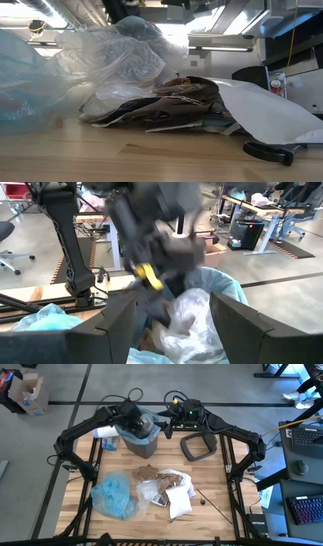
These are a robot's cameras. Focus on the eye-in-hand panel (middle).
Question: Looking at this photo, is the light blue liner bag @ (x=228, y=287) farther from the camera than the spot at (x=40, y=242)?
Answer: no

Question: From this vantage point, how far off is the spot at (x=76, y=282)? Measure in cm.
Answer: 51.3 cm

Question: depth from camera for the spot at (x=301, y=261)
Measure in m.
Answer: 2.788 m

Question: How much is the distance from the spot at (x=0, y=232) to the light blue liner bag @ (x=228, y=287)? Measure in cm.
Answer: 264.0 cm

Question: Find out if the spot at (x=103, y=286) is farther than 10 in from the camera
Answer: yes

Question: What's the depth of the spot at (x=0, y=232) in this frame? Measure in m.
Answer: 1.924 m

